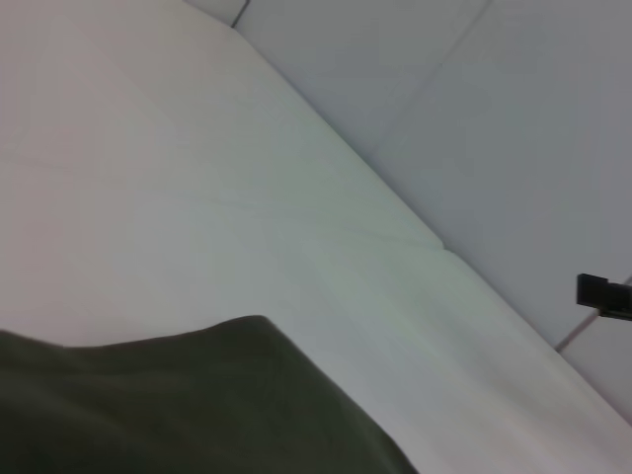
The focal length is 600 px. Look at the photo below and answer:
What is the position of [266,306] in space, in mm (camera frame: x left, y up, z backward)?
(27, -41, -375)

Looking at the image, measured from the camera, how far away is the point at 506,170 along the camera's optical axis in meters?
0.800

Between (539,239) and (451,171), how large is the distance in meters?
0.154

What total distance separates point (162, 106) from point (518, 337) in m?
0.457

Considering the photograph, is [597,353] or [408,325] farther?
[597,353]

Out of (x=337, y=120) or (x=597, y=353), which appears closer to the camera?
(x=597, y=353)

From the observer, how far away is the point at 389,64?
3.007 feet

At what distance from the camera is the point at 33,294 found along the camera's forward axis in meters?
0.261

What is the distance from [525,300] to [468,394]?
1.133ft

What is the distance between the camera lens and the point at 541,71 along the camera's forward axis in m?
0.783

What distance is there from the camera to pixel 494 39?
0.826 m

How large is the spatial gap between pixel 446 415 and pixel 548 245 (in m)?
0.420

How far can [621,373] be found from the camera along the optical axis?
2.315 feet

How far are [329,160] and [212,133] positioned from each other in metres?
0.244

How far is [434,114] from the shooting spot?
869mm

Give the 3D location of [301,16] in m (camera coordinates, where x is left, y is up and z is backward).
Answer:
(0.013, 0.377, -1.014)

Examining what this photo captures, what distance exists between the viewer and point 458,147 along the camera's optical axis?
843 mm

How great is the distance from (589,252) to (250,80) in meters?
0.500

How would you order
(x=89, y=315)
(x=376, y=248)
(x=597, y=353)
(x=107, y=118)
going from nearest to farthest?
(x=89, y=315), (x=107, y=118), (x=376, y=248), (x=597, y=353)

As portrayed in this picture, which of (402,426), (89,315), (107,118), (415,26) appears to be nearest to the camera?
(89,315)

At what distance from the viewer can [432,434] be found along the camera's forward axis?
0.380 meters

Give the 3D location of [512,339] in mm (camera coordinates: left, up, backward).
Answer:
(-222, -108, -664)

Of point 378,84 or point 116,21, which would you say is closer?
point 116,21
